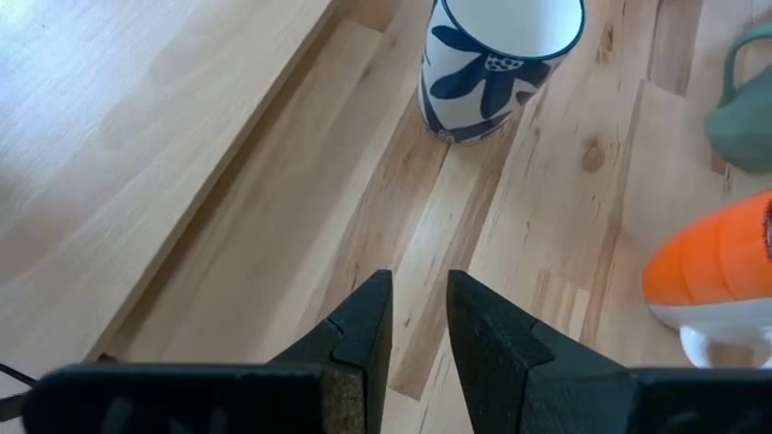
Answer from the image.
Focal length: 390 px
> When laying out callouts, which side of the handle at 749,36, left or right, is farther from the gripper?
right
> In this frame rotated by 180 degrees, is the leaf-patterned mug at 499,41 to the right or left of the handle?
right
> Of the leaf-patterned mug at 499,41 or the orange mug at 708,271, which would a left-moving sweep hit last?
the leaf-patterned mug
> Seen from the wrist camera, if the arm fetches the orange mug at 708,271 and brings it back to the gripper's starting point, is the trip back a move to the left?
yes
